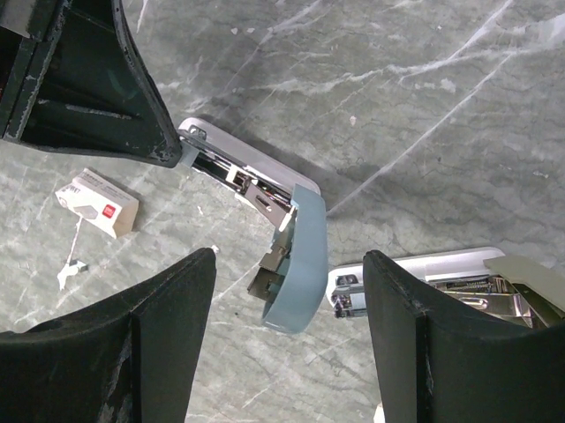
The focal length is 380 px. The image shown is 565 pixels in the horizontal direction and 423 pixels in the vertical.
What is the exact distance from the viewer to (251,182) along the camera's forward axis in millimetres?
221

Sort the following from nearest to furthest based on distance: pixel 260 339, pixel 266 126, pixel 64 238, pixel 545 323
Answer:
pixel 545 323 → pixel 266 126 → pixel 260 339 → pixel 64 238

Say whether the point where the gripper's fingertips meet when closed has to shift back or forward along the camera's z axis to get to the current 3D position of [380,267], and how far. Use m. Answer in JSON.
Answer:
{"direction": "back", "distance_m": 0.033}

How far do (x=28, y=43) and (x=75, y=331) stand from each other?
0.119m

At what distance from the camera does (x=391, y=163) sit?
8.63 inches

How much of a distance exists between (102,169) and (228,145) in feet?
0.383

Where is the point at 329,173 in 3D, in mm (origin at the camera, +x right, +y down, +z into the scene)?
(29, -24, 234)

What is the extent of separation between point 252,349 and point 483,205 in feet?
0.610

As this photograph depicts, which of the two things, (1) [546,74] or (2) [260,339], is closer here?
(1) [546,74]

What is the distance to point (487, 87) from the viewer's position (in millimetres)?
193

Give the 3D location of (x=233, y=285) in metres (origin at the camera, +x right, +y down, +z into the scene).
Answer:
(-0.035, 0.053, 0.277)

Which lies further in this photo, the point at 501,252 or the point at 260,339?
the point at 260,339

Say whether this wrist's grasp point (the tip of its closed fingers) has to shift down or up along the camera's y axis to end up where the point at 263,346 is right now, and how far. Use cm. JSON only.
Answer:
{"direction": "down", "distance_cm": 8.0}

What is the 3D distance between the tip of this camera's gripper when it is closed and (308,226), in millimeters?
26

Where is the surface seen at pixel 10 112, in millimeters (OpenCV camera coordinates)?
(-107, -39, 155)

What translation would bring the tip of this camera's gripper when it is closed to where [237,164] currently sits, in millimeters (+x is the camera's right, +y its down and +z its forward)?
(-29, -46, 79)

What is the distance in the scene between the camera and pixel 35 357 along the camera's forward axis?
0.172ft

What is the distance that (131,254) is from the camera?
1.006ft

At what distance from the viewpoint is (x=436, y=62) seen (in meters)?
0.200

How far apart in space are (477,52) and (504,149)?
0.053 meters

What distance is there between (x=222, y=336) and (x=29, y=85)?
0.676 feet

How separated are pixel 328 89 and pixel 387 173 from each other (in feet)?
0.198

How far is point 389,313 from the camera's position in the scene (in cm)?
10.3

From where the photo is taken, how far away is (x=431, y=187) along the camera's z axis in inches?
8.40

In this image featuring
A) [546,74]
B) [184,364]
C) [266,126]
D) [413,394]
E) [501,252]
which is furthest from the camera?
[266,126]

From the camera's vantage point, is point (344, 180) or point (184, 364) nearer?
point (184, 364)

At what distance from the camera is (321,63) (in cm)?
22.3
